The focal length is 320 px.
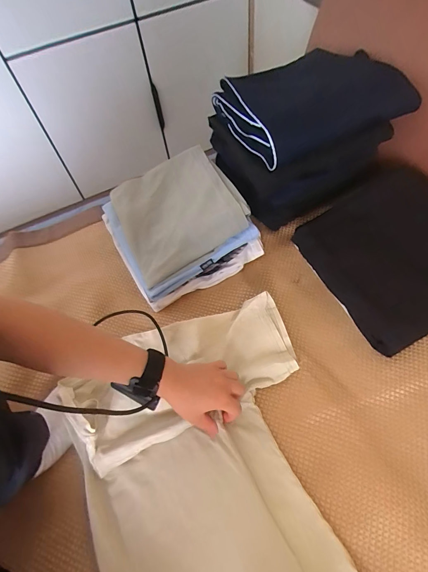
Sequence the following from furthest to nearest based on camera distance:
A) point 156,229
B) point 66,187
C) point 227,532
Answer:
point 66,187 → point 156,229 → point 227,532

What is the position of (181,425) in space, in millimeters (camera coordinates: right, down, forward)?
(-45, 196, 447)

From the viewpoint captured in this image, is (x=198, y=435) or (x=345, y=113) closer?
(x=198, y=435)

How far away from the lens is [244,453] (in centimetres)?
43.0

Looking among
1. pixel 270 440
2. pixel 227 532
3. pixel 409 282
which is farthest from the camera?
pixel 409 282

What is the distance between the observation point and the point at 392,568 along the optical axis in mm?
363

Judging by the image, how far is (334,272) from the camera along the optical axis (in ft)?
1.696

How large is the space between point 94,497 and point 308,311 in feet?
1.377

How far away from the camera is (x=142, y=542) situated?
0.389 m

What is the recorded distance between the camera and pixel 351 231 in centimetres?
52.3

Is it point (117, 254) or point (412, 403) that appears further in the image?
point (117, 254)

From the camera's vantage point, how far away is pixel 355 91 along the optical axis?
0.523 metres

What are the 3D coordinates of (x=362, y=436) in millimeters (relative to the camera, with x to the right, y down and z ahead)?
(202, 203, 433)

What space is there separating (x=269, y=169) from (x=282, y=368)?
317 millimetres

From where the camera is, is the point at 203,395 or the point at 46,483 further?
the point at 46,483

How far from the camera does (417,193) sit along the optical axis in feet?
1.713

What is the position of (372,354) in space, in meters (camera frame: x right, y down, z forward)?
(0.246, 0.105, 0.494)

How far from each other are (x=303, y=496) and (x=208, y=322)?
0.892 ft

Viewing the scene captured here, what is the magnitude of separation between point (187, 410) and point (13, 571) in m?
0.300

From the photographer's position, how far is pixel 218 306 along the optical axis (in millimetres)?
562

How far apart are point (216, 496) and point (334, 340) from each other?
0.282 m

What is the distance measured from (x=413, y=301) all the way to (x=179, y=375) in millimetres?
363

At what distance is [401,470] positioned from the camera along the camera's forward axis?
1.340ft
